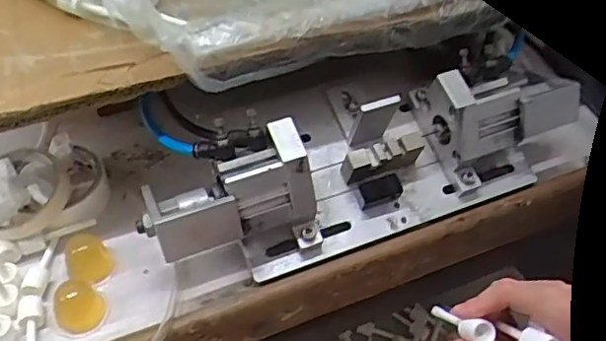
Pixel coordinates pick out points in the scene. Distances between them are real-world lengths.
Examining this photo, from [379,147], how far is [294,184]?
0.091m

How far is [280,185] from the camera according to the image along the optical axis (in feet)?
1.521

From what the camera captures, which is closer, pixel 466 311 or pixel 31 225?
pixel 466 311

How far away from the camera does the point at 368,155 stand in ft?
1.647

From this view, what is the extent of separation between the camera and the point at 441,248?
53.8 cm

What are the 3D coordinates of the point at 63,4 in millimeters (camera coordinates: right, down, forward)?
(-208, -145, 520)

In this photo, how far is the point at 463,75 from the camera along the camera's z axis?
519 mm

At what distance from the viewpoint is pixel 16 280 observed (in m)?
0.494

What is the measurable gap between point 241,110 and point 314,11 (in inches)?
4.85

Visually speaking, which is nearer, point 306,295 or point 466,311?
point 466,311

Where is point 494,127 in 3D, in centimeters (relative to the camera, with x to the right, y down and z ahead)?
(16.7, -3.7, 51.9)

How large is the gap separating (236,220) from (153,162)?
0.605 ft

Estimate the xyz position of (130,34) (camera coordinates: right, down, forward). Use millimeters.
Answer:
(-138, -109, 478)

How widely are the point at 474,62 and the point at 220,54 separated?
224 mm

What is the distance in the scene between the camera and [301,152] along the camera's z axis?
45.8 centimetres

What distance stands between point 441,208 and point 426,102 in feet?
0.315

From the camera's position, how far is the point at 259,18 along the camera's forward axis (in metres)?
0.488

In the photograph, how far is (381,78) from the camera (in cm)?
60.0

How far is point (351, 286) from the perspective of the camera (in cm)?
52.1

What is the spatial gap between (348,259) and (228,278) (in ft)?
0.337

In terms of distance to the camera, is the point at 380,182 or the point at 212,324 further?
the point at 380,182
